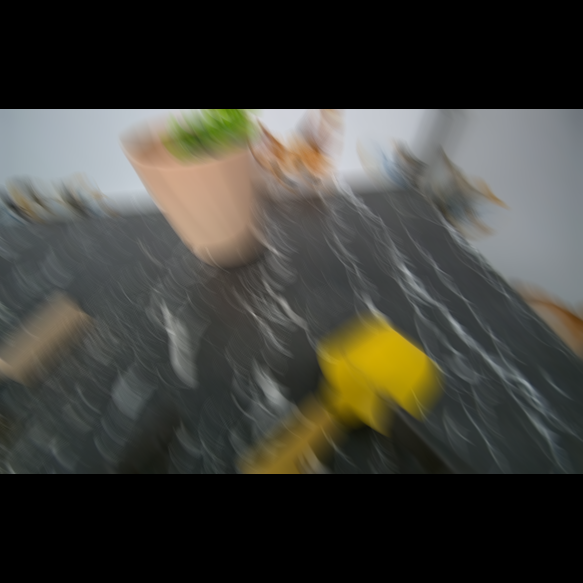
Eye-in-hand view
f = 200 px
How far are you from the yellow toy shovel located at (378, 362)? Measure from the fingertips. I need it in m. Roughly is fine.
approx. 0.09 m
